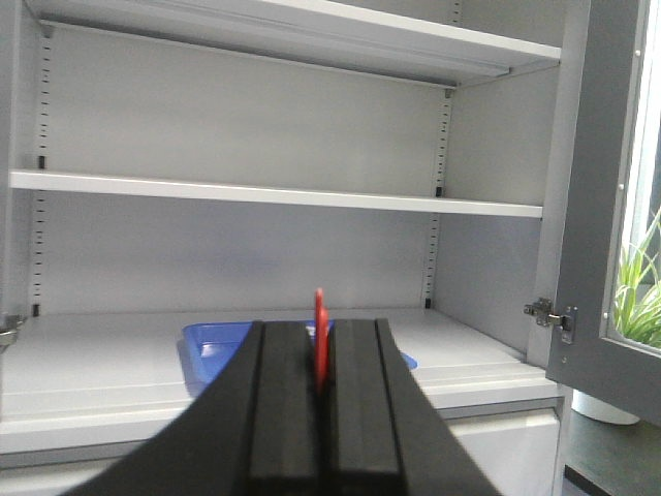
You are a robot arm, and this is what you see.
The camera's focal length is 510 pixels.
Prompt: Tell me the distance from the viewpoint to the point at (215, 357). Roughly is fine. Reply in plain English.
Response: Roughly 80 centimeters.

Prompt: what is distance between the point at (215, 357) and the point at (174, 311)
Roughly is fine. Reply in plain English.
Response: I get 26 centimeters.

Prompt: Of the point at (278, 157) and the point at (547, 228), which lies nearer to the camera? Reply in plain English.
Response: The point at (547, 228) sits closer.

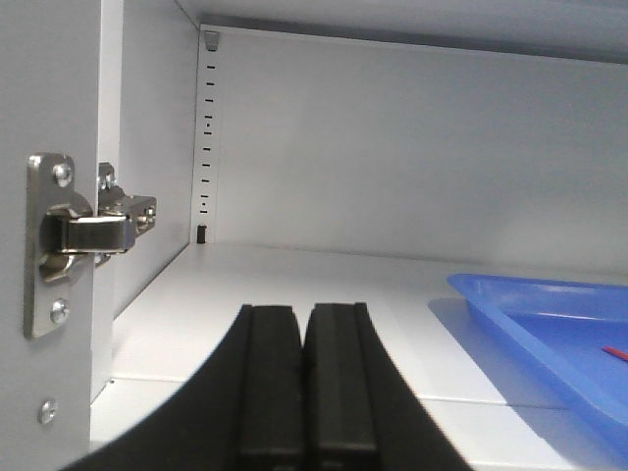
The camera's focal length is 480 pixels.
Prompt: Tell me the distance from the viewpoint to the point at (217, 380). Roughly is fine. Reply in plain English.
Response: Roughly 8 centimeters.

Prompt: what is distance between the point at (35, 273) and the point at (314, 175)
Roughly is fine. Reply in plain English.
Response: I get 46 centimeters.

Prompt: Of the point at (451, 55) and the point at (91, 116), which lies nearer to the camera? Reply in plain English.
Response: The point at (91, 116) sits closer.

